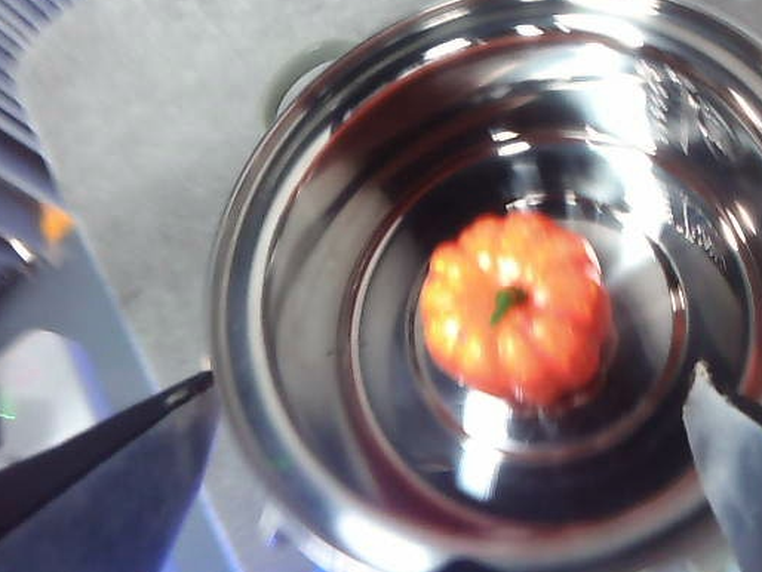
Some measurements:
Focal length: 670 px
**Is the pumpkin located at (513, 304) on the left or right of the gripper as seen in the photo?**
Right.

**I want to know how far the pumpkin located at (513, 304) is from the camera.**
Approx. 26.0 cm.

